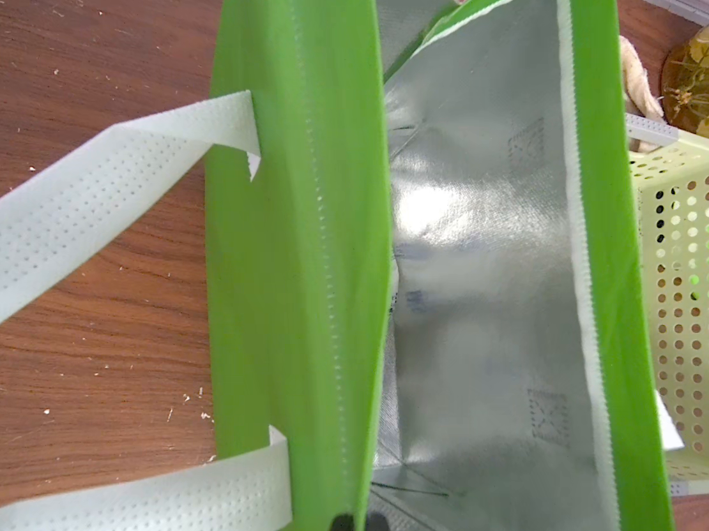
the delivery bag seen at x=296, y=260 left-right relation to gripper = Left
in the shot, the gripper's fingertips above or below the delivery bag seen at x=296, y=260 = Below
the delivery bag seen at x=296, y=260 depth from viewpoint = 107 mm
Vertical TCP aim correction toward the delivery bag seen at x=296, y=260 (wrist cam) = Up
